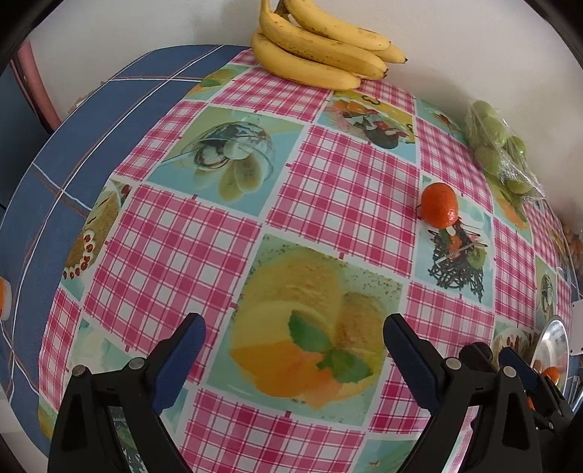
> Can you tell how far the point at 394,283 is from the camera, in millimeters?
162 mm
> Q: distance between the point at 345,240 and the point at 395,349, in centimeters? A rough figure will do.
10 cm
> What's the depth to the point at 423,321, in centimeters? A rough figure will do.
15 cm
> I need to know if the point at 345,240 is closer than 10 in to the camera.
yes
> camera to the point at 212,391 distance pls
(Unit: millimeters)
119 mm
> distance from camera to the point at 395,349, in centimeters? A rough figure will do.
9 cm
